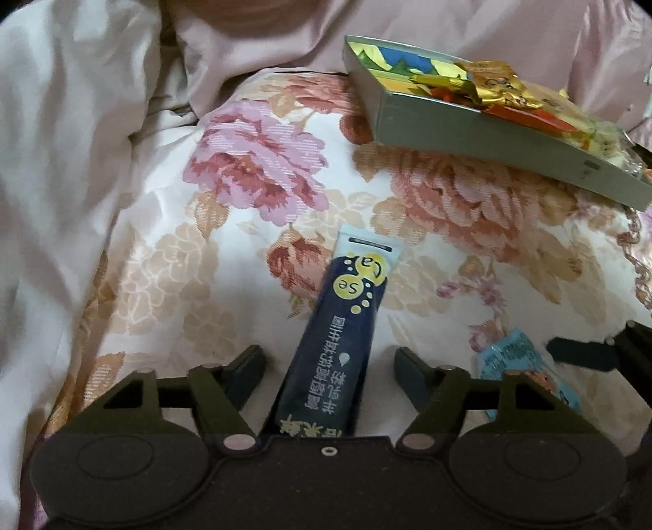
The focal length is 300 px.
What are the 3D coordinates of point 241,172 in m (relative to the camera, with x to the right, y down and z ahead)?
(-0.059, -0.073, 0.190)

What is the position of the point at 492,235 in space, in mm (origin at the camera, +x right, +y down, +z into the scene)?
(131, -37, 218)

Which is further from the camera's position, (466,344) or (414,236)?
(414,236)

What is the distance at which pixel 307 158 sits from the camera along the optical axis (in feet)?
0.68

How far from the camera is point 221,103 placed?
258 millimetres

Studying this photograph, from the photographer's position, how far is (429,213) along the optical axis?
0.714 feet

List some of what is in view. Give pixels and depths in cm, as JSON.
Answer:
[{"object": "dark blue stick sachet", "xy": [338, 347], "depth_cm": 13.9}]

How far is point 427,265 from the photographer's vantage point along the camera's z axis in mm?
200

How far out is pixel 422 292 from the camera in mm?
187

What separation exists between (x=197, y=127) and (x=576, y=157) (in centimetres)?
30.0

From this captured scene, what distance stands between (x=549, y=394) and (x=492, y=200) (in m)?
0.19

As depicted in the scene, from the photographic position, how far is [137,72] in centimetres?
15.7

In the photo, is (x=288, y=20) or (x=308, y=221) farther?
(x=288, y=20)

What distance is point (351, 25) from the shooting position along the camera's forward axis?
1.122ft

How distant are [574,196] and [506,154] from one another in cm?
12.6

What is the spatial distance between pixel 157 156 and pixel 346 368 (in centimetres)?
22.9

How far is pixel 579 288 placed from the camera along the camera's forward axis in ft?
0.67

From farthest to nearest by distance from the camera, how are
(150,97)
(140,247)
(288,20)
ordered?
1. (288,20)
2. (150,97)
3. (140,247)
